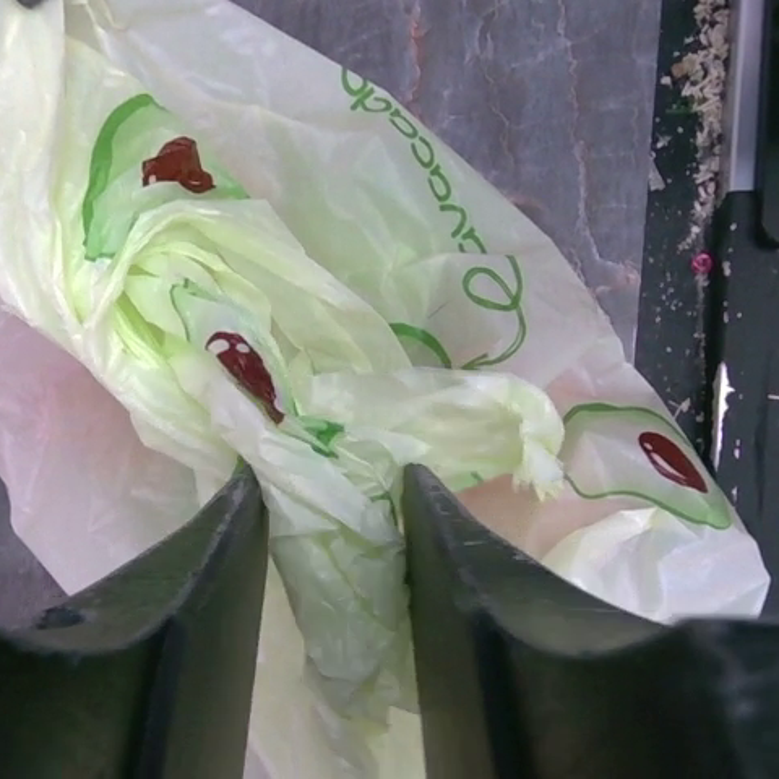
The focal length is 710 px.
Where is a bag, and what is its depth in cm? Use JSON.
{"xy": [164, 193], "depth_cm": 15.3}
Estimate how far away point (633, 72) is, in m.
0.325
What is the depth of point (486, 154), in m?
0.336
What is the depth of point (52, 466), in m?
0.185
